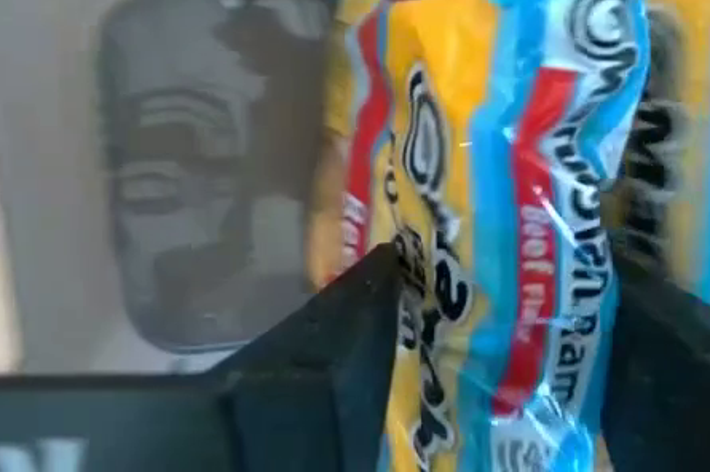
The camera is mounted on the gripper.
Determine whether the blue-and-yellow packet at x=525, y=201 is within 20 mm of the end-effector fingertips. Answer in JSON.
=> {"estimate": false}
